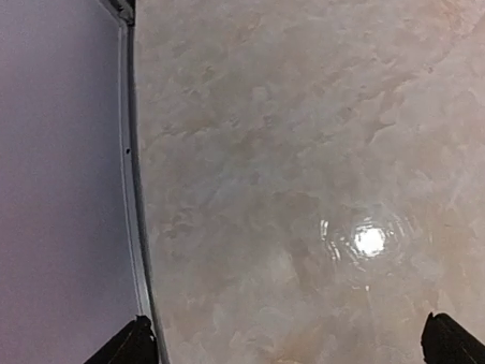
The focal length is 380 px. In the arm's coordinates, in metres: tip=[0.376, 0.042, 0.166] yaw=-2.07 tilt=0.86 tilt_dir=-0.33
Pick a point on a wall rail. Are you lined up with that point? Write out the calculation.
Wall rail: pixel (130, 173)
Spot straight below the gripper: (334, 314)
Offset right in the picture ~ -0.186 m
Offset up in the picture ~ 0.124 m
Picture right, in the arm's axes = (cos(yaw), sin(yaw)) = (cos(-2.07), sin(-2.07)) = (-0.479, -0.878)
Picture up, in the arm's axes = (-sin(yaw), cos(yaw)) = (0.878, -0.479)
Move = offset right * picture right + offset up * picture up = -0.186 * (-0.479, -0.878) + 0.124 * (0.878, -0.479) = (0.198, 0.104) m
Goal = tip + move = (0.376, 0.042) + (0.198, 0.104) = (0.574, 0.146) m
Distance to move = sqrt(0.198**2 + 0.104**2) = 0.224 m
Lined up (within 0.02 m)? 0.224 >= 0.02, so no
